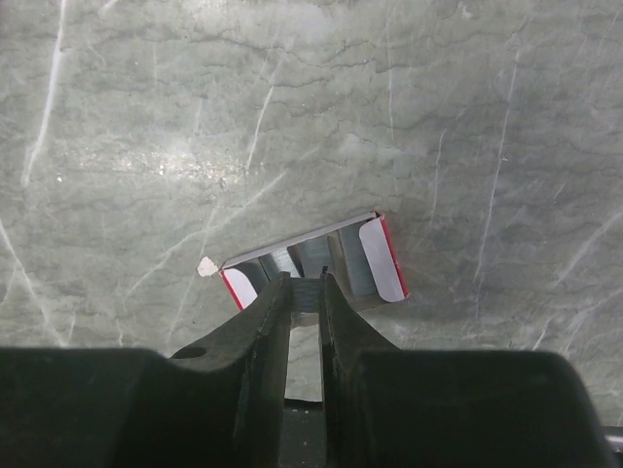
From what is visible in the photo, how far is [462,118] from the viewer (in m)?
0.139

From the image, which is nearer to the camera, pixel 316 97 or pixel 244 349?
pixel 244 349

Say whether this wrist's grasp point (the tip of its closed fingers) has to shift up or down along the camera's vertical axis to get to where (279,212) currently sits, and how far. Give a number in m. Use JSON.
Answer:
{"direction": "up", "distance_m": 0.027}

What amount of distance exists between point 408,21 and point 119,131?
0.113 m

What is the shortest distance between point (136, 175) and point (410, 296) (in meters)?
0.125

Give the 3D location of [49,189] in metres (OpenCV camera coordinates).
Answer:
(-0.111, -0.018, 0.156)

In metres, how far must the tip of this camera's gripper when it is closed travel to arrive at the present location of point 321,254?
0.012

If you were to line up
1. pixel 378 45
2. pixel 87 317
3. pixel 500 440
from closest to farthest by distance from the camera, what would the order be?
pixel 500 440
pixel 378 45
pixel 87 317

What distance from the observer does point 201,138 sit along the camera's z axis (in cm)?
14.6

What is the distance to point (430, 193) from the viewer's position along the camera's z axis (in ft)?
0.492

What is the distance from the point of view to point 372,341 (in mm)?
81

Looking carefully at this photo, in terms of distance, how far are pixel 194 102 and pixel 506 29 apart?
112 mm

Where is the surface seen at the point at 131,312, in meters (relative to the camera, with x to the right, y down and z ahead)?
(-0.087, 0.038, 0.178)

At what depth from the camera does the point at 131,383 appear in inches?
1.26

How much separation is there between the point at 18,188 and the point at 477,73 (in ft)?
0.607

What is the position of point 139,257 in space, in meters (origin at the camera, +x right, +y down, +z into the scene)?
(-0.078, 0.011, 0.167)

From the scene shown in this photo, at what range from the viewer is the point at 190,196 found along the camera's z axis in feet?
0.507

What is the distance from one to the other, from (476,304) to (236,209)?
11.2 centimetres

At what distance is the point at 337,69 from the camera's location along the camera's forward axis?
134mm

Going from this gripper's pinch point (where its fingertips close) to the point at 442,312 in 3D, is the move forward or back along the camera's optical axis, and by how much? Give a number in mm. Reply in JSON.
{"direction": "forward", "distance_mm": 22}

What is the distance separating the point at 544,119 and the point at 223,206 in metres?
0.126

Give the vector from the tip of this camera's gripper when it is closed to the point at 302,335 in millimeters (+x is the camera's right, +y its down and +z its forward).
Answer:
(-2, 30, 30)

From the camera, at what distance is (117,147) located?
0.486 ft

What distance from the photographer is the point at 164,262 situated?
167 mm

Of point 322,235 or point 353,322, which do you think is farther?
point 322,235

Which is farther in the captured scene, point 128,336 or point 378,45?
point 128,336

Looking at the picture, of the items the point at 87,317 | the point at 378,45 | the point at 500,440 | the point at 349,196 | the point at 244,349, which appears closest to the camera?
the point at 500,440
